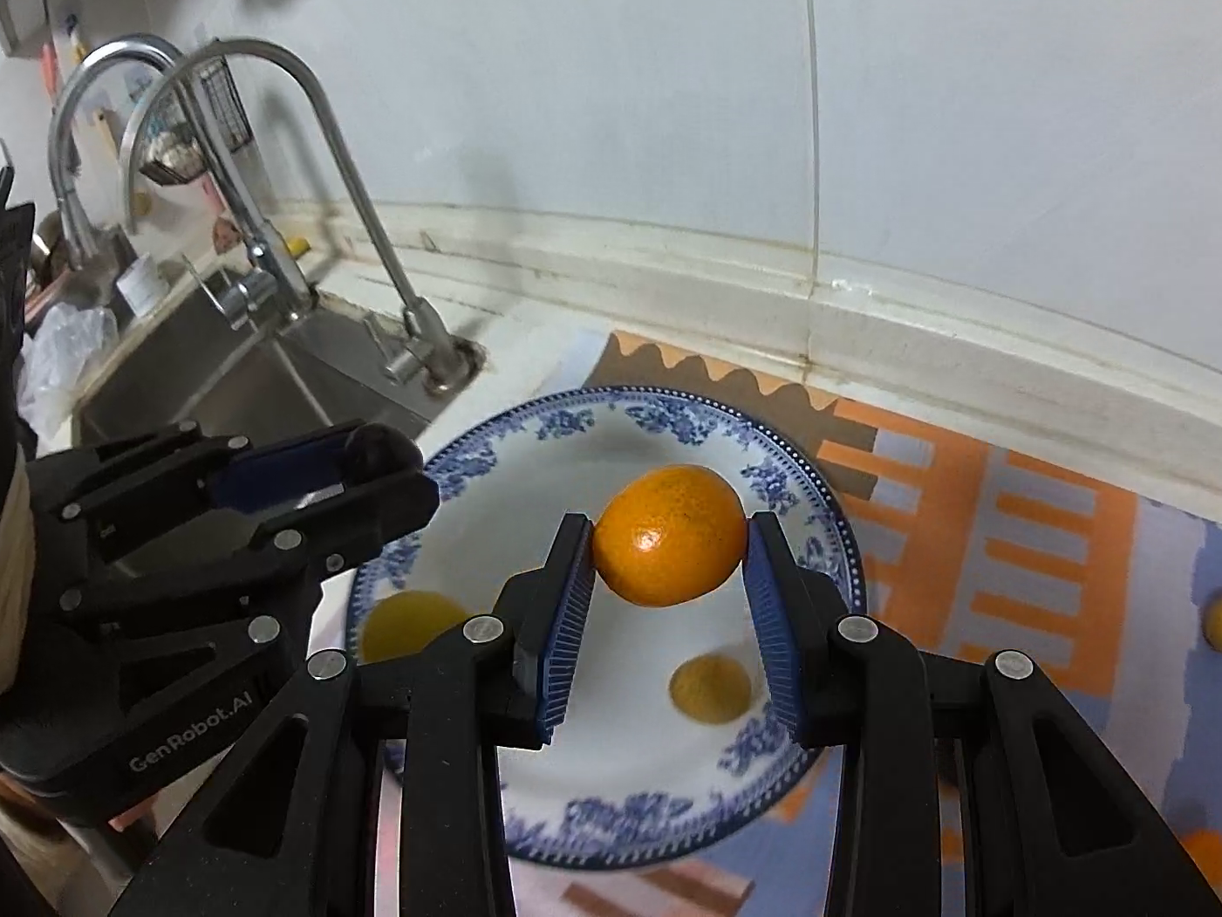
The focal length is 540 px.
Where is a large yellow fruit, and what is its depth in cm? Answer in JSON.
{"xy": [672, 537], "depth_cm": 10.5}
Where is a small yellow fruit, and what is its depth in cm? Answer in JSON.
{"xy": [410, 619], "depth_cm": 16.0}
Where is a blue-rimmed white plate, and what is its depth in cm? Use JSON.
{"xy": [633, 784], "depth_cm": 14.7}
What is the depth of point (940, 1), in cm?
14.2
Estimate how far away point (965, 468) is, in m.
0.219
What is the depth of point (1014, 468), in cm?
21.2
